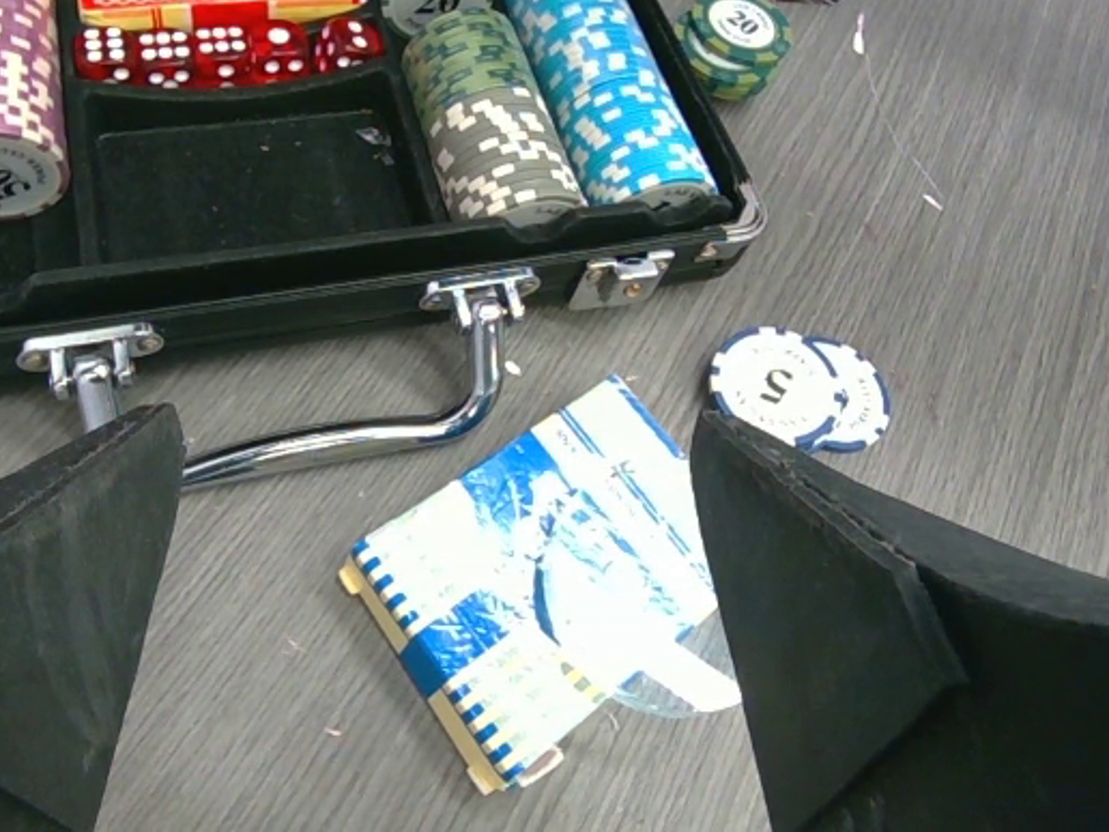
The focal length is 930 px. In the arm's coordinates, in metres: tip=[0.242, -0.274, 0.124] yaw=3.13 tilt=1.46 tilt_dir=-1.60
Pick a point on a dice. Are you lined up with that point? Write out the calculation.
Dice: at (347, 46)
Spot straight below the gripper: (389, 596)
Error right in the image ≈ -0.021 m
Error up in the image ≈ 0.178 m
Image right, in the arm's axes = (cos(yaw), sin(yaw)) = (cos(3.13), sin(3.13)) = (-1.000, 0.012)
Image up, in the arm's axes = (-sin(yaw), cos(yaw)) = (-0.012, -1.000)
Move = error right * image right + error up * image up = -0.021 * (-1.000, 0.012) + 0.178 * (-0.012, -1.000) = (0.019, -0.178) m
New position = tip + move = (0.242, -0.274) + (0.019, -0.178) = (0.261, -0.452) m
Length of the move = sqrt(0.019^2 + (-0.178)^2) = 0.179 m
Lined up (within 0.02 m)? 0.179 >= 0.02, so no
